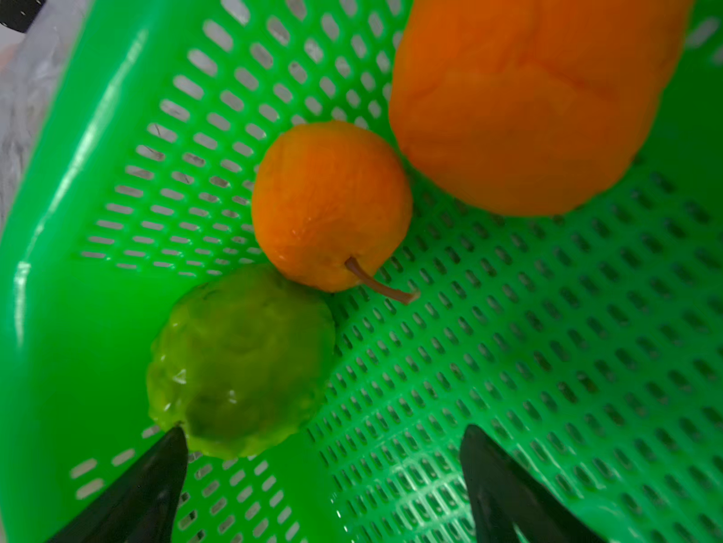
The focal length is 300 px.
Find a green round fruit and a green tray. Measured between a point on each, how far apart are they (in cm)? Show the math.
Green round fruit: at (239, 370), depth ≈ 9.5 cm
Green tray: at (579, 336), depth ≈ 10.2 cm
Gap across the image ≈ 11.3 cm
Depth gap = 10.2 - 9.5 = 0.7 cm
Distance = sqrt(gap across the image^2 + depth gap^2) = sqrt(11.3^2 + 0.7^2) = 11.3 cm
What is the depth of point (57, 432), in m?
0.111
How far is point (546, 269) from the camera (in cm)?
10.6
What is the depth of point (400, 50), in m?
0.073
